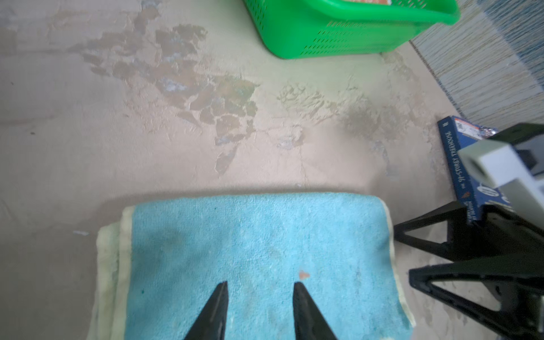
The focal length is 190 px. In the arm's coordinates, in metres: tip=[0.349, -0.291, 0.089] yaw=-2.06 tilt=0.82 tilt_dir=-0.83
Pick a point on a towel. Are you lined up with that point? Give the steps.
Towel: pixel (261, 242)
Where the gripper would land if it went straight down: (231, 255)
Gap right in the image ≈ 0.028 m
Gap up in the image ≈ 0.008 m
Image right, in the arm's axes = (cos(yaw), sin(yaw)) = (cos(-2.06), sin(-2.06)) = (-0.470, -0.883)
Image up, in the arm's axes = (-sin(yaw), cos(yaw)) = (0.883, -0.470)
Move = gap right × image right + gap up × image up = 0.028 × (-0.470, -0.883) + 0.008 × (0.883, -0.470) = (-0.006, -0.028) m
Target = tip + move = (0.349, -0.291) + (-0.006, -0.028) = (0.343, -0.319) m
Distance to move = √((-0.006)² + (-0.028)²) = 0.029 m
Lined up (within 0.02 m)? 0.029 ≥ 0.02, so no
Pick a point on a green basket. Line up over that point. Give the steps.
Green basket: pixel (303, 29)
Where the gripper would land if it went straight down: (231, 255)
Gap right in the image ≈ 0.064 m
Gap up in the image ≈ 0.213 m
Image right, in the arm's axes = (cos(yaw), sin(yaw)) = (cos(-2.06), sin(-2.06)) = (-0.470, -0.883)
Image up, in the arm's axes = (-sin(yaw), cos(yaw)) = (0.883, -0.470)
Move = gap right × image right + gap up × image up = 0.064 × (-0.470, -0.883) + 0.213 × (0.883, -0.470) = (0.158, -0.157) m
Target = tip + move = (0.349, -0.291) + (0.158, -0.157) = (0.507, -0.448) m
Distance to move = √(0.158² + (-0.157)²) = 0.223 m
Lined up before the move (within 0.02 m)? 0.223 ≥ 0.02, so no
